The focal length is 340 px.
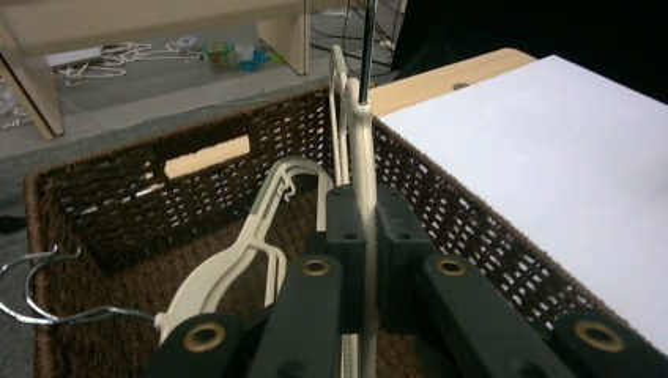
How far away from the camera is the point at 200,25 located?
1.433 metres

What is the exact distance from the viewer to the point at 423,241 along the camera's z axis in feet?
0.255

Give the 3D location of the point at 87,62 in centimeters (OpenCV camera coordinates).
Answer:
(-132.2, -68.0, 181.5)

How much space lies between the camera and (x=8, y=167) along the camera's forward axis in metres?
1.280

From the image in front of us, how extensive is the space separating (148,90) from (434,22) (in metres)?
1.368

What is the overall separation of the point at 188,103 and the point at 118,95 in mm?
341

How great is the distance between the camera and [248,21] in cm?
151.7

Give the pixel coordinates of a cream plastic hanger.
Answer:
[363, 134]

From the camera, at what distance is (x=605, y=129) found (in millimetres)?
530

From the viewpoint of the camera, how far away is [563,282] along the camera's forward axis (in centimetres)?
20.7

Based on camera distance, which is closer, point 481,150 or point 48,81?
point 481,150

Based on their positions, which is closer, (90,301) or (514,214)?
(90,301)

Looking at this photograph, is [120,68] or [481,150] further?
[120,68]

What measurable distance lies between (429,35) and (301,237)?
4.580 ft

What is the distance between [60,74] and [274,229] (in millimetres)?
2009

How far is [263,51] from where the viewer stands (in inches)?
75.81

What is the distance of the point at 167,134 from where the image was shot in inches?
10.77

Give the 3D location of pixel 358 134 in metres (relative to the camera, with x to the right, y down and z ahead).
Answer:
(0.007, -0.016, 0.098)
